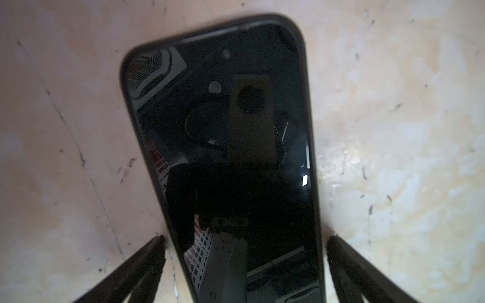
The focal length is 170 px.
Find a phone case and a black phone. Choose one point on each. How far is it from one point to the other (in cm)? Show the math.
Phone case: at (215, 28), depth ≈ 7.2 cm
Black phone: at (236, 130), depth ≈ 8.3 cm
Difference across the image ≈ 4.0 cm
Depth difference = 8.3 − 7.2 = 1.1 cm
Straight-line distance = √(difference across the image² + depth difference²) = √(4.0² + 1.1²) = 4.1 cm
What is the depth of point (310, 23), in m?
0.07
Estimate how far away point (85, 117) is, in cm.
8.2
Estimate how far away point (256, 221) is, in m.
0.09
